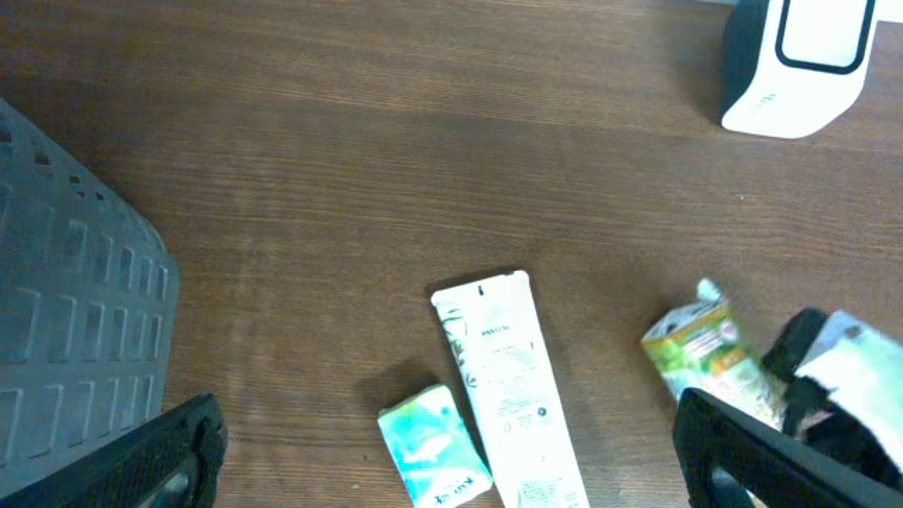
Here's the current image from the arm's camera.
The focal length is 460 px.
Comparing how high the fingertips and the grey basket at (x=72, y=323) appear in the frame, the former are lower.
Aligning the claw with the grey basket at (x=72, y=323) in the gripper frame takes 16.9 cm left and 4.4 cm down.
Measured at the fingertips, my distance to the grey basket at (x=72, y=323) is 19.9 cm.
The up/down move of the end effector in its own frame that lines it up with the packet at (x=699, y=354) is 12.8 cm down.
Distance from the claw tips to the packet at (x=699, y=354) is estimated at 27.8 cm.
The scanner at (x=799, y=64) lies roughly 42.1 cm from the fingertips.
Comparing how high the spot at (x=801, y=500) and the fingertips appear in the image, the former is lower.
